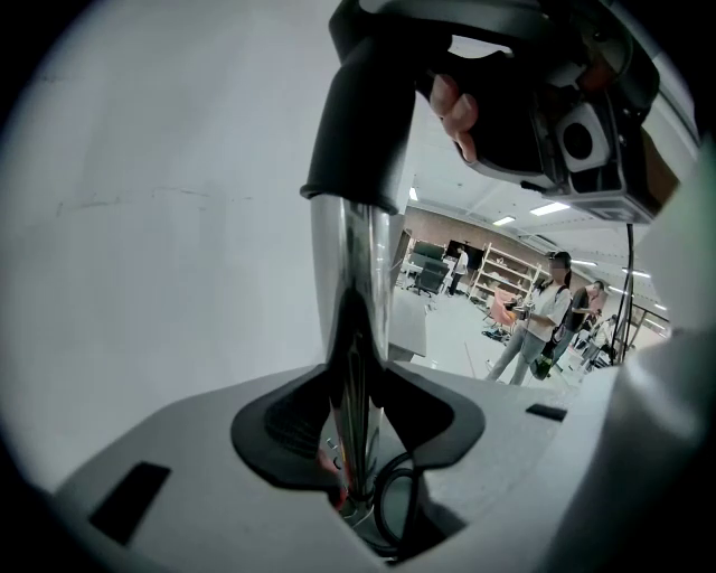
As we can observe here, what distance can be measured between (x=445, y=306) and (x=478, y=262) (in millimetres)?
2323

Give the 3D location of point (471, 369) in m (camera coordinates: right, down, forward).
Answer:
(2.220, 1.666, 2.722)

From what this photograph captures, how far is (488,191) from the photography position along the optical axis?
9.534ft

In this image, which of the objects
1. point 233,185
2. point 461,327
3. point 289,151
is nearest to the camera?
point 233,185

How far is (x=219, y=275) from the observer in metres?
0.27

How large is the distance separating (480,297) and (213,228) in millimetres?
7178

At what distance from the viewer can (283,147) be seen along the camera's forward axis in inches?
10.88

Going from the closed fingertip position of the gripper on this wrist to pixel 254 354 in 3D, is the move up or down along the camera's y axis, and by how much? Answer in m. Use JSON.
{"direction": "down", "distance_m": 0.142}

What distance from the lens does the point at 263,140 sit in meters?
0.23

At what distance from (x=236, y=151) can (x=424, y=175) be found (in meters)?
4.47

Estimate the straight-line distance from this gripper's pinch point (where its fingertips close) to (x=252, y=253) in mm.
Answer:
333

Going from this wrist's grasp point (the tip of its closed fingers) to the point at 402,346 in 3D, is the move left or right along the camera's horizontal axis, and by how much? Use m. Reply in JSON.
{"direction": "right", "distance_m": 0.234}

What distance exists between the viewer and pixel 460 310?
14.921ft

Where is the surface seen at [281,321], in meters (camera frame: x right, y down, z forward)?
(-0.233, 0.114, 0.484)

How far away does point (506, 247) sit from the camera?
4879 mm

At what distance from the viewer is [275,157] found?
0.899 ft

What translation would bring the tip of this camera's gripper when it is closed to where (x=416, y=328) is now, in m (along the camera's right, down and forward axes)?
(0.390, 0.243, 0.971)

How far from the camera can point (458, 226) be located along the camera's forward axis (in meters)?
5.30

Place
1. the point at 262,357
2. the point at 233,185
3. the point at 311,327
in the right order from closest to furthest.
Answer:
the point at 233,185
the point at 262,357
the point at 311,327

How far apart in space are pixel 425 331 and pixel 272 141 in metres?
1.17

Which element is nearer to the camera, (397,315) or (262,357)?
(262,357)

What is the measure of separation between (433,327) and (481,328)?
1.75 meters

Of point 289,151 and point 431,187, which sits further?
point 431,187

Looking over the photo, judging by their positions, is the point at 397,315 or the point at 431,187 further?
the point at 431,187

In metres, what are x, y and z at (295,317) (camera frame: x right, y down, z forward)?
(-0.209, 0.111, 0.548)

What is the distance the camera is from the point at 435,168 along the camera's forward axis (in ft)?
9.75

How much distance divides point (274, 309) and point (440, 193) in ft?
17.95
